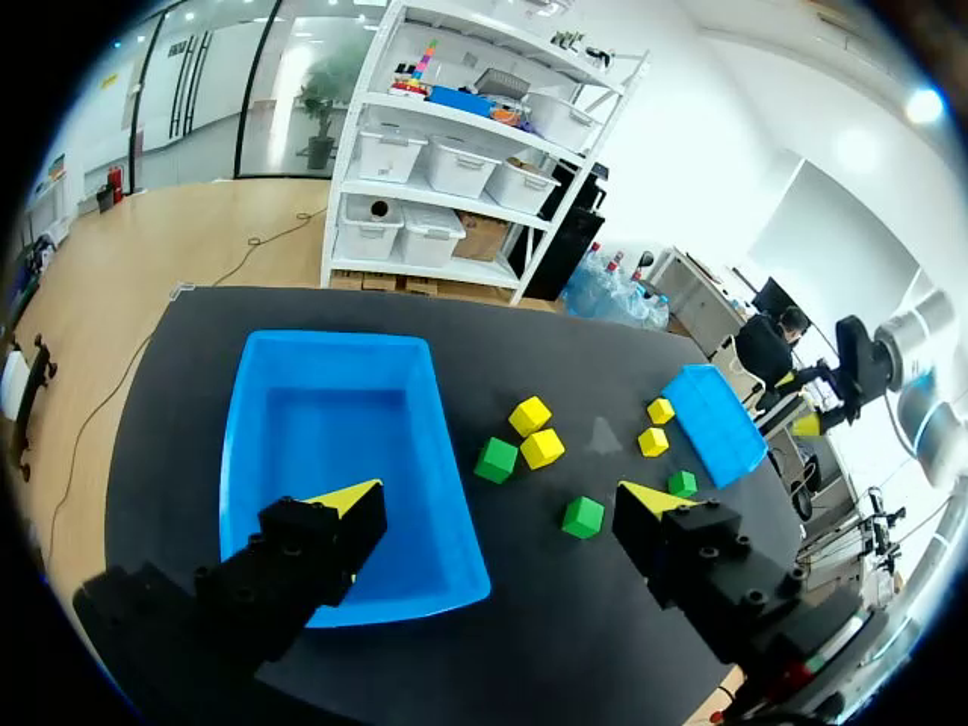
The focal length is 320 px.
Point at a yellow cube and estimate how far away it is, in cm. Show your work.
Pixel: (542, 446)
Edges: (526, 457), (559, 438)
Apparent size = √((559 - 526)² + (457 - 438)²) = 38 px
Actual size ≈ 4.0 cm
Depth = focal length × actual size / apparent size = 320 × 4.0 / 38 = 33.7 cm
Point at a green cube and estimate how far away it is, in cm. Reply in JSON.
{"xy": [583, 515], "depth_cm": 27.9}
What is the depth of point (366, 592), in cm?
18.6
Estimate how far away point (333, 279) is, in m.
1.375
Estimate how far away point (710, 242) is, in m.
2.620
